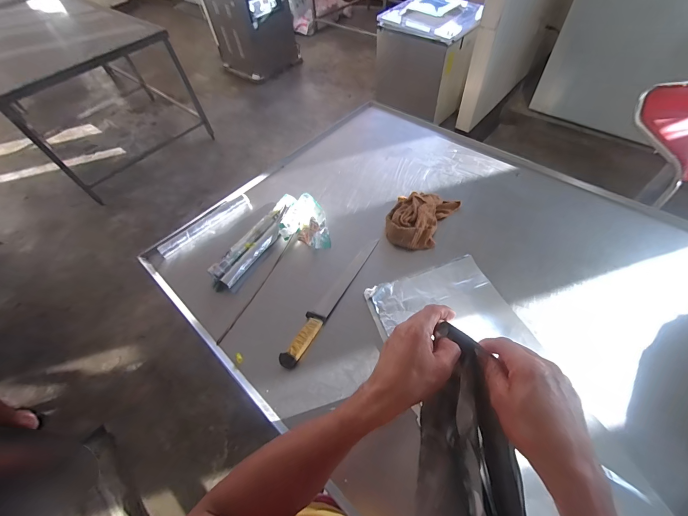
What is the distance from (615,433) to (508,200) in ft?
2.06

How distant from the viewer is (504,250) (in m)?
0.85

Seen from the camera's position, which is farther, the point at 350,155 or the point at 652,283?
the point at 350,155

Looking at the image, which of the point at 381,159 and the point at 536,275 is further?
the point at 381,159

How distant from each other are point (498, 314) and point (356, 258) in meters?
0.38

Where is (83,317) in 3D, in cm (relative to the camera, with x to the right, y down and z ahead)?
(-132.2, 30.0, 154.2)

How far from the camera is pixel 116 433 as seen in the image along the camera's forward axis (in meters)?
1.29

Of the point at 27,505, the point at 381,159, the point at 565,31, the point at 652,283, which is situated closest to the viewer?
the point at 652,283

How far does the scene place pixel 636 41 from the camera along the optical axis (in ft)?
6.28

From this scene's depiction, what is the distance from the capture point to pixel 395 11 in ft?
6.39

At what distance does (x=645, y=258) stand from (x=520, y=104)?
2055 mm

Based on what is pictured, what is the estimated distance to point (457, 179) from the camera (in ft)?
3.27

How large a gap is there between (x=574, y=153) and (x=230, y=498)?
2.61 metres

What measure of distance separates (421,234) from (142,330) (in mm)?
1505

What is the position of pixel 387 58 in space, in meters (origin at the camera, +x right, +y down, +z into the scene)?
(0.317, -1.447, 2.202)

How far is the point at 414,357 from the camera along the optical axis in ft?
1.10

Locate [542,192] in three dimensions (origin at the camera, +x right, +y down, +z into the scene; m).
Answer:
(0.614, -0.203, 0.938)

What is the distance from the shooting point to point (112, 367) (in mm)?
1468

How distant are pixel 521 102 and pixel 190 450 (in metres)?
3.05

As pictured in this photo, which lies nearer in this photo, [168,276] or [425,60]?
[168,276]

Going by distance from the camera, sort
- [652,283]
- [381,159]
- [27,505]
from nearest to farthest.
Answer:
1. [652,283]
2. [381,159]
3. [27,505]

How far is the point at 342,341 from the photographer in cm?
72.7

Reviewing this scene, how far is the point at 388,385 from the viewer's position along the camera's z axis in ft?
1.08
